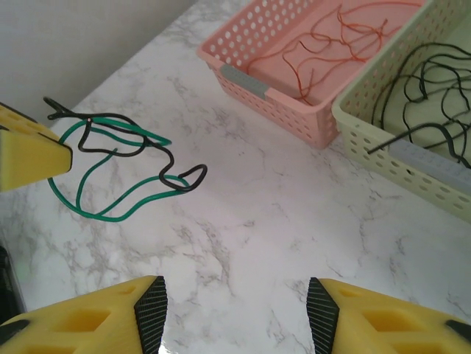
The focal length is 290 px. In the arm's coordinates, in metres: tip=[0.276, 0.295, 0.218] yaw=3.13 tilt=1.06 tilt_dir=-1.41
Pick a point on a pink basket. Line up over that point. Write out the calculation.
Pink basket: at (266, 25)
Going straight down, the gripper lands at: (308, 340)
Gap right in the image ≈ -0.001 m
Gap up in the image ≈ 0.412 m
Image right, in the arm's axes = (cos(yaw), sin(yaw)) = (cos(3.13), sin(3.13)) = (-1.000, 0.012)
Image up, in the arm's axes = (-sin(yaw), cos(yaw)) = (-0.012, -1.000)
Move = gap right × image right + gap up × image up = -0.001 × (-1.000, 0.012) + 0.412 × (-0.012, -1.000) = (-0.004, -0.412) m
Goal = tip + move = (0.276, 0.295) + (-0.004, -0.412) = (0.272, -0.117) m
Distance to move = √((-0.004)² + (-0.412)²) = 0.412 m
Lined up before moving (within 0.02 m)? 0.412 ≥ 0.02, so no
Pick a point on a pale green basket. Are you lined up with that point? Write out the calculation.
Pale green basket: at (442, 21)
Going straight down, the gripper lands at: (308, 340)
Gap right in the image ≈ 0.199 m
Gap up in the image ≈ 0.310 m
Image right, in the arm's axes = (cos(yaw), sin(yaw)) = (cos(3.13), sin(3.13)) = (-1.000, 0.012)
Image up, in the arm's axes = (-sin(yaw), cos(yaw)) = (-0.012, -1.000)
Move = gap right × image right + gap up × image up = 0.199 × (-1.000, 0.012) + 0.310 × (-0.012, -1.000) = (-0.203, -0.308) m
Goal = tip + move = (0.276, 0.295) + (-0.203, -0.308) = (0.073, -0.013) m
Distance to move = √((-0.203)² + (-0.308)²) = 0.369 m
Lined up (within 0.02 m)? 0.369 ≥ 0.02, so no
